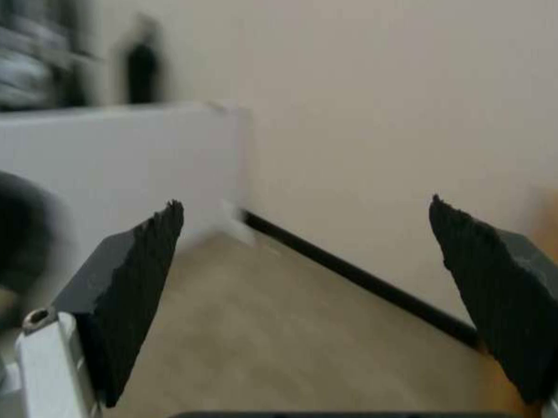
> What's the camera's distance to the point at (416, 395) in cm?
approximately 80.0 centimeters
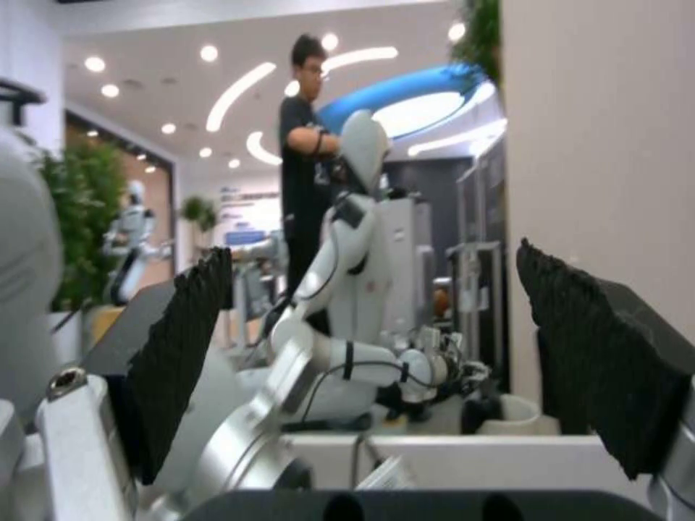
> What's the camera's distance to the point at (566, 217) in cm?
approximately 119.6 centimeters
